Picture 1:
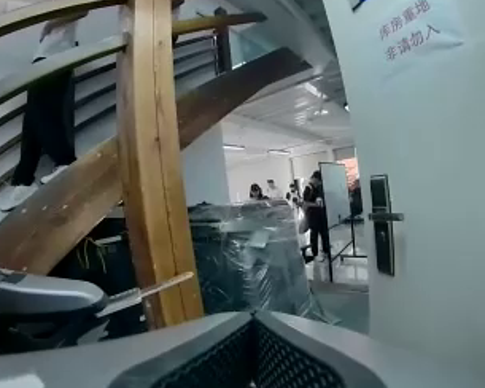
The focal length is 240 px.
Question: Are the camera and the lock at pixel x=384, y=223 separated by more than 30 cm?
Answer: yep

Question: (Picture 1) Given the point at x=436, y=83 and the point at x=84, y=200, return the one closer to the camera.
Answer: the point at x=436, y=83

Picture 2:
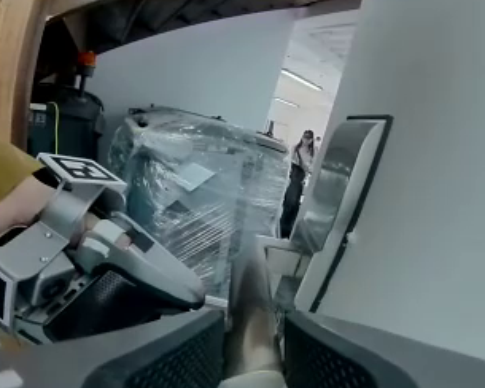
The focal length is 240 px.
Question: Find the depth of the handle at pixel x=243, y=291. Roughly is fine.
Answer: 13 cm

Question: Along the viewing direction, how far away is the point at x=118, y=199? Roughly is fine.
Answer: 20 cm

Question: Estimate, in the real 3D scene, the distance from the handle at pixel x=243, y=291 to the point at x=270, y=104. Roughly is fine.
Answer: 239 cm

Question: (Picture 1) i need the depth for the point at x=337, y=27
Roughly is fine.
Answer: 75 cm

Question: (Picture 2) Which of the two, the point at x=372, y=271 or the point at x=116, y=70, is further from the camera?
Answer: the point at x=116, y=70

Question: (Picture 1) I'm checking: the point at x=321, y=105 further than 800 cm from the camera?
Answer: nope

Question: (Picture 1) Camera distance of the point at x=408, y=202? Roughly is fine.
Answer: 60 cm

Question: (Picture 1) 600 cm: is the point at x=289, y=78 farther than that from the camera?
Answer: nope

